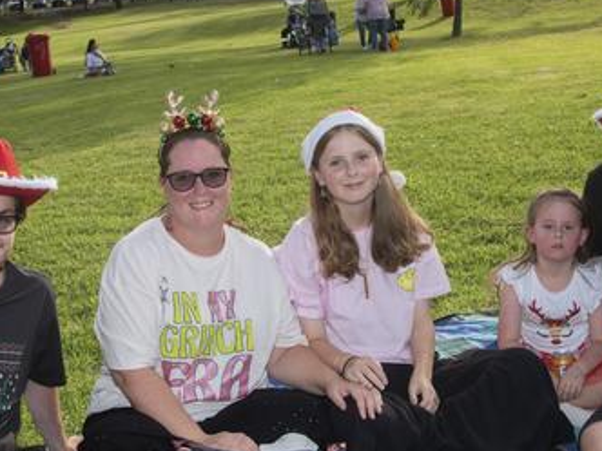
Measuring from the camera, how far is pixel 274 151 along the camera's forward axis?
35.6 ft

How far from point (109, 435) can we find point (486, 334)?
2527 millimetres

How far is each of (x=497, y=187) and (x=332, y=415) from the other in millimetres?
5150

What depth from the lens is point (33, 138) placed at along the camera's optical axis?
13773 millimetres

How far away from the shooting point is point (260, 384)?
388 centimetres

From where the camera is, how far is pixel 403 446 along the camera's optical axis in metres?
3.58

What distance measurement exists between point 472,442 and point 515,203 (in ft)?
14.4

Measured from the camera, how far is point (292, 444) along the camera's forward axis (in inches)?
133

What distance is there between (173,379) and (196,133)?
961 millimetres

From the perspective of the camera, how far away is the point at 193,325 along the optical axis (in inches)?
138

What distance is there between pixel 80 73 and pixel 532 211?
23.6m

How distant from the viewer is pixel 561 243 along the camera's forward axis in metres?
4.21

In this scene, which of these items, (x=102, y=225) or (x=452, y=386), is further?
(x=102, y=225)

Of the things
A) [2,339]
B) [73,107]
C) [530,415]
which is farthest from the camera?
[73,107]

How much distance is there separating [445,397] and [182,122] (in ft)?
5.18

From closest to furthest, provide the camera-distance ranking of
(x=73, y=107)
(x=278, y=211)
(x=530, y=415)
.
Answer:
(x=530, y=415)
(x=278, y=211)
(x=73, y=107)

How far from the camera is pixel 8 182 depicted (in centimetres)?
310

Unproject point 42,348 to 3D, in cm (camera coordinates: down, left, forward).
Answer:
(46, 96, 339)

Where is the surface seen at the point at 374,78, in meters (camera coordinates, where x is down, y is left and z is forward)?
(-2.81, -1.40, 17.61)

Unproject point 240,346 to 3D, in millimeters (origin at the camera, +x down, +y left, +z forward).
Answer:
(478, 240, 3615)

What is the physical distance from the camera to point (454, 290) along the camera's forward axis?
19.8 feet

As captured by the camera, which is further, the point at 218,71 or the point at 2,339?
the point at 218,71
